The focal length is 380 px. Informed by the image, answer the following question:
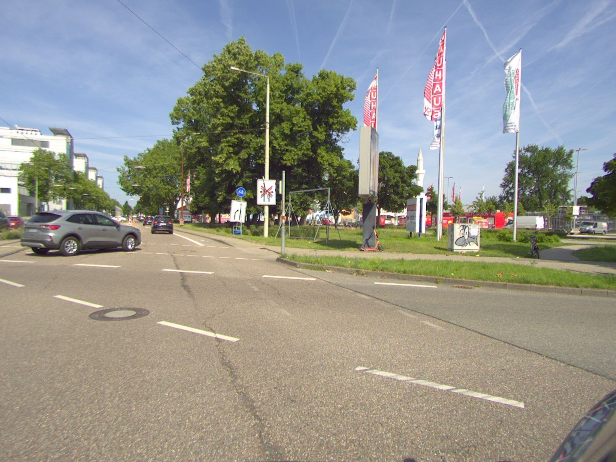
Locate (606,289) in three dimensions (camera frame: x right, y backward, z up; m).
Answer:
(6.76, -9.05, -1.27)

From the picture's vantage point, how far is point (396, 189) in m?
41.8

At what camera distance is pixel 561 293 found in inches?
354

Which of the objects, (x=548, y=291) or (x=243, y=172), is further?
(x=243, y=172)

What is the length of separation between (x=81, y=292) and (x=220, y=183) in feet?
131

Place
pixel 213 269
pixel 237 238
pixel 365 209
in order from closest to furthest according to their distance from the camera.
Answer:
1. pixel 213 269
2. pixel 365 209
3. pixel 237 238

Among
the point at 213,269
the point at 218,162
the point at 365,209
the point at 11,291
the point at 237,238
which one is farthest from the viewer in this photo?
the point at 218,162

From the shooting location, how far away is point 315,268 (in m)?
12.0

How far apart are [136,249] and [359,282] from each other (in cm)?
1154

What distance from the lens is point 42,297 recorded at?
21.6 ft

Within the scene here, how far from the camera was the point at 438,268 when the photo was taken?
1070 centimetres

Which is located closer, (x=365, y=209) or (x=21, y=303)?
(x=21, y=303)

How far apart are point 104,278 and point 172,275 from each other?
161 cm

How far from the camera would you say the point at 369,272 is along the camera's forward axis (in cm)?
1121

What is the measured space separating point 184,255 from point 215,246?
180 inches

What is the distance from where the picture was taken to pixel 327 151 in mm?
44317

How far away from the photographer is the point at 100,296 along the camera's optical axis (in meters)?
6.85

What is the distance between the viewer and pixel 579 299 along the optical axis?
26.9 feet

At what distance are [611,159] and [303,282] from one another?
87.0 feet

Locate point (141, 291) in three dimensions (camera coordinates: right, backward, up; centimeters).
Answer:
(-334, -754, -116)

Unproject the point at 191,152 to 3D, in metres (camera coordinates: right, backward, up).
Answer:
(-18.72, -60.50, 12.19)

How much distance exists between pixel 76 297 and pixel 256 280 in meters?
3.86

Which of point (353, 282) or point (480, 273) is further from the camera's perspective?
point (480, 273)
